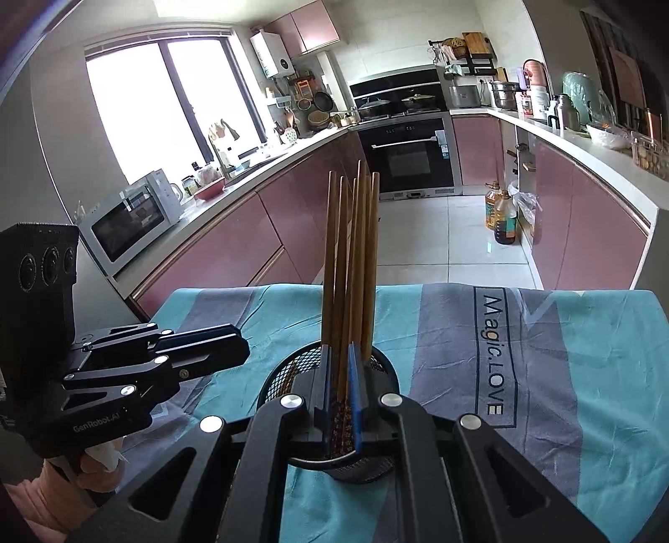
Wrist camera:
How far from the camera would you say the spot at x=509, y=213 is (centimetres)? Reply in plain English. Relative to the camera, the spot at x=509, y=213 sits at a depth of 125.4 centimetres.
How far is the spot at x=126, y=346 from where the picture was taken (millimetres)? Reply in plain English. The distance from the camera to the spot at x=126, y=346 is 119 millimetres.
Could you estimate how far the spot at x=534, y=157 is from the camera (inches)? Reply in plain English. The spot at x=534, y=157 sits 35.5 inches from the camera.
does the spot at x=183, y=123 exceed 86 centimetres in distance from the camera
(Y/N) Y
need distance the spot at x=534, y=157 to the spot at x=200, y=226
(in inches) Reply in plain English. The spot at x=200, y=226 lies at a distance from the spot at x=534, y=157 of about 62.6 inches.
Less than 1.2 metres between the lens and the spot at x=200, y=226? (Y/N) Y
